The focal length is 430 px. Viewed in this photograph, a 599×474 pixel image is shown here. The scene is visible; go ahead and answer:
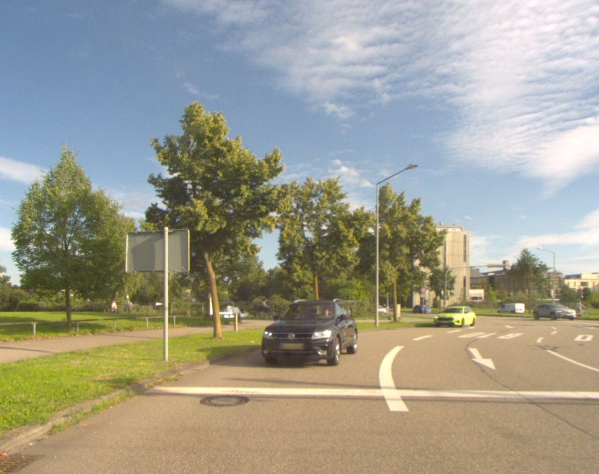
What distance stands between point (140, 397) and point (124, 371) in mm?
2423

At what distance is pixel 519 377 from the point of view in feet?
30.2

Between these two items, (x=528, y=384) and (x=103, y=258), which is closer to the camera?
(x=528, y=384)

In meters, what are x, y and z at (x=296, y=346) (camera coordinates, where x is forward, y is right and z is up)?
(10.42, -0.11, -2.73)

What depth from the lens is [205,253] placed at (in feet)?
54.6

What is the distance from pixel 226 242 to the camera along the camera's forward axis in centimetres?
1940

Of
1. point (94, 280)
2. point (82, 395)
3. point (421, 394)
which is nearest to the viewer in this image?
point (82, 395)

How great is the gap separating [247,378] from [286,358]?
1.52 metres

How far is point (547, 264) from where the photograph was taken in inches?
2851

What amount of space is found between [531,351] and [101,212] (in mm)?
18107

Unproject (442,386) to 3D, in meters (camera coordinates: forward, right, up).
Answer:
(8.19, 2.72, -2.90)

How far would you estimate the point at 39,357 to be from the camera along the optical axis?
450 inches

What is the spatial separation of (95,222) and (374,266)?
63.2 ft

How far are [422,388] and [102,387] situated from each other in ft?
20.0

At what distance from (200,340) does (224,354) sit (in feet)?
14.6

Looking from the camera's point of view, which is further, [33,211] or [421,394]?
[33,211]

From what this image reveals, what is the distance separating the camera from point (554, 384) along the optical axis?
839cm

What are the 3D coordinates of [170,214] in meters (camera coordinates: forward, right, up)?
(16.49, -5.11, 0.88)

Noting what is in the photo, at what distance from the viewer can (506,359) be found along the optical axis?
12.1m

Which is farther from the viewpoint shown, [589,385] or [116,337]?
[116,337]

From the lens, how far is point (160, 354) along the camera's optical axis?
12560mm

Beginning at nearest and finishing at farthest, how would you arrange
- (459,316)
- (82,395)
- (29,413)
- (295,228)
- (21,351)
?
(29,413) → (82,395) → (21,351) → (295,228) → (459,316)

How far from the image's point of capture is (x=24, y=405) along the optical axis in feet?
18.9
